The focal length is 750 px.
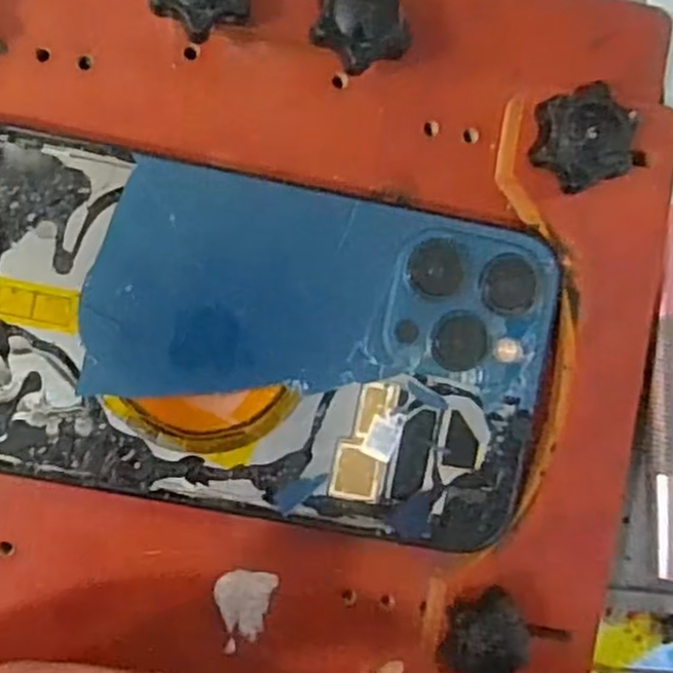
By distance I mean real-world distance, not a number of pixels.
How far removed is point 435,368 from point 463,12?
86 mm

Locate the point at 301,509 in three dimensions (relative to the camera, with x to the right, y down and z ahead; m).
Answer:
(-0.009, 0.041, 0.178)

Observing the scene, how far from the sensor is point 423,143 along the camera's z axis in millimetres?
189

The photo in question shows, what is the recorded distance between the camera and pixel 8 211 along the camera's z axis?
0.16 meters

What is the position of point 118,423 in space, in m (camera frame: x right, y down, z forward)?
(-0.051, 0.020, 0.166)

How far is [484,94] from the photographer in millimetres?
191

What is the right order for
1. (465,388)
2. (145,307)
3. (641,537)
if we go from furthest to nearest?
(641,537) → (465,388) → (145,307)

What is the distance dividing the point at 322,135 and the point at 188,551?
10.6cm

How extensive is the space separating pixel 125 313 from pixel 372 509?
74 millimetres

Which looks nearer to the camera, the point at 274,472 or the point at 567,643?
the point at 274,472

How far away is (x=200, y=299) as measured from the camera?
0.17m

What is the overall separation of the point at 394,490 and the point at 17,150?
0.386 ft

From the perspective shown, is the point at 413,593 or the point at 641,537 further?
the point at 641,537

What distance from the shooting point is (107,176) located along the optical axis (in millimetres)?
163

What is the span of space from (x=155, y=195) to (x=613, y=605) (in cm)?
16.7

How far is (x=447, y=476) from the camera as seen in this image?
186mm

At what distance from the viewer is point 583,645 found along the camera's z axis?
198mm

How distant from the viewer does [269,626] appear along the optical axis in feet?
0.60

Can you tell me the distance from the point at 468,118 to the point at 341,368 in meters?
0.07

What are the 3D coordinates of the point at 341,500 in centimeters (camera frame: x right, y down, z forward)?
(0.0, 3.9, 18.0)

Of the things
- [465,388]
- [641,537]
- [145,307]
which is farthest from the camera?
[641,537]

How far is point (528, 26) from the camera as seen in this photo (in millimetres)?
192

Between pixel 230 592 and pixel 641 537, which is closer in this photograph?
pixel 230 592
